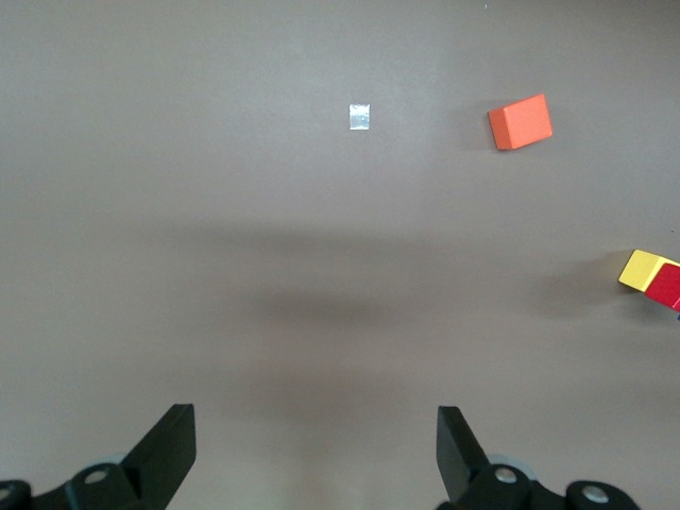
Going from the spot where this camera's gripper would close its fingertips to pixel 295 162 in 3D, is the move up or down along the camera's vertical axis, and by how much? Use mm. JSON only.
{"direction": "up", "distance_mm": 186}

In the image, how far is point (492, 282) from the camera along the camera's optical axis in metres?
0.570

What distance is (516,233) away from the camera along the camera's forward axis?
0.554 meters

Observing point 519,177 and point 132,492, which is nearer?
point 132,492

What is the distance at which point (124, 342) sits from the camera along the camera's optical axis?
0.577 metres

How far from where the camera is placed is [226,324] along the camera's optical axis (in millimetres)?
575

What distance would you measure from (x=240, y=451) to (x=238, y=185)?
400 millimetres

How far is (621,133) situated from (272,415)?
615mm

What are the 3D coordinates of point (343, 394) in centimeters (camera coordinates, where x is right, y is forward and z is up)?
(0.1, 60.6, -19.9)

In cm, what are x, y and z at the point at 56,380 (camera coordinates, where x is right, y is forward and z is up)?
(-41.4, 58.9, -17.5)

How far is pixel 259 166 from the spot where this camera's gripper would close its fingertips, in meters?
0.414

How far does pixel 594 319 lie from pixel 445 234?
25.7 cm

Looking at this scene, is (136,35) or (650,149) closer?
(136,35)

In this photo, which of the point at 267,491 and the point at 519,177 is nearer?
the point at 519,177

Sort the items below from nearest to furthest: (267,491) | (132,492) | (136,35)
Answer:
1. (132,492)
2. (136,35)
3. (267,491)

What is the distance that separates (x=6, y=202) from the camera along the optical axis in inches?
20.68

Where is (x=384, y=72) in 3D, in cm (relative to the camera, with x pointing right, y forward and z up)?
(5.0, 50.0, 22.8)

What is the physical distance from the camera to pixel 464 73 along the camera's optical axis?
1.649ft

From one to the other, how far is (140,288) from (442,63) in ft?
1.603

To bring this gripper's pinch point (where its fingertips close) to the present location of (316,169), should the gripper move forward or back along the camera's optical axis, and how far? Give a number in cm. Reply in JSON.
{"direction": "forward", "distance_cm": 36.2}

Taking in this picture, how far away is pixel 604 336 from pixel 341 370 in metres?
0.385

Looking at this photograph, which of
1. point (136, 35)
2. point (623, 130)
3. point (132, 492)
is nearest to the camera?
point (132, 492)

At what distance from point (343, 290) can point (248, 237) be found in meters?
0.147

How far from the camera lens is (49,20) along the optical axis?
476 millimetres

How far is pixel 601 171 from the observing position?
0.537 meters

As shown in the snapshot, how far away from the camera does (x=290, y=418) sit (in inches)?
24.16

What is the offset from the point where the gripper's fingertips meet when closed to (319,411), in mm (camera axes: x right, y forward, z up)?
(-26, 448, -164)
